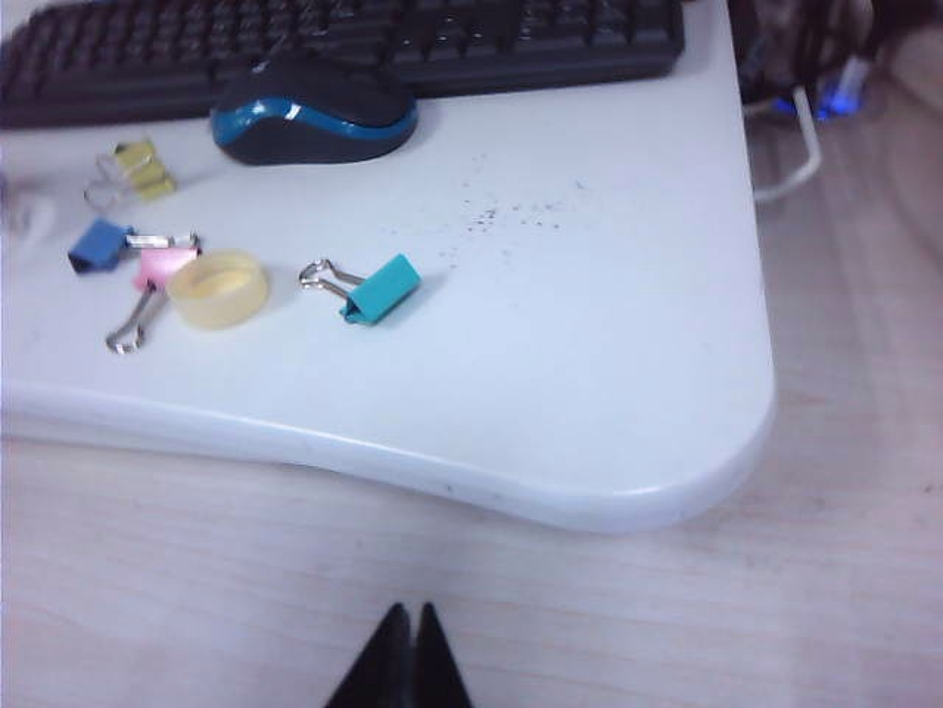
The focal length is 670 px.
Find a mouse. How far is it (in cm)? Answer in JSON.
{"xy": [299, 109], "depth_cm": 29.8}
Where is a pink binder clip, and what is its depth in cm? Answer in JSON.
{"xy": [158, 261], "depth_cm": 25.9}
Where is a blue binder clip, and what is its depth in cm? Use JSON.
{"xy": [377, 294], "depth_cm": 22.3}
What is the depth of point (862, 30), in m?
0.396
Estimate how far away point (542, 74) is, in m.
0.331
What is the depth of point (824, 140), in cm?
37.6
